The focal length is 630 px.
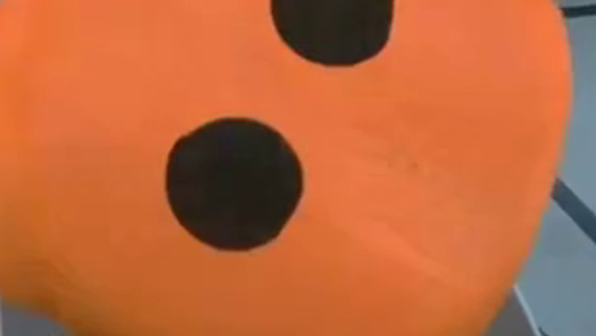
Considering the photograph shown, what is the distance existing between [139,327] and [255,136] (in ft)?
0.080

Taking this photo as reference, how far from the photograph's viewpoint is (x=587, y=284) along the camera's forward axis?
161.6cm

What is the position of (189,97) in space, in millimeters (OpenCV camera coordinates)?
(-12, -7, 66)

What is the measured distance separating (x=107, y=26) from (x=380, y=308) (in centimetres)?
4.2

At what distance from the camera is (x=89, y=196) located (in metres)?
0.064

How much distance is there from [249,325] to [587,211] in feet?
6.398

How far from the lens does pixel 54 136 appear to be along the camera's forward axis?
0.063 m

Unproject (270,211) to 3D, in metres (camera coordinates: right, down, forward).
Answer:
(-0.003, 0.005, 0.068)

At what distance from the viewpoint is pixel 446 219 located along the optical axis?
71 millimetres

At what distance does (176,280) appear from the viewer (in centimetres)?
6.6

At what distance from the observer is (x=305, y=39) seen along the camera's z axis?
0.069 m

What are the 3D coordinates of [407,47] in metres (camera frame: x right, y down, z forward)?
(0.011, -0.013, 0.071)

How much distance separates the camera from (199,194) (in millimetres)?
66

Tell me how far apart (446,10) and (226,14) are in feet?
0.077

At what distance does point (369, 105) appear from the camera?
0.070m

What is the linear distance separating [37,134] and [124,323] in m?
0.022

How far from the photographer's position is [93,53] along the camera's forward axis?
0.064 meters

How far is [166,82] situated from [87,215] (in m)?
0.016
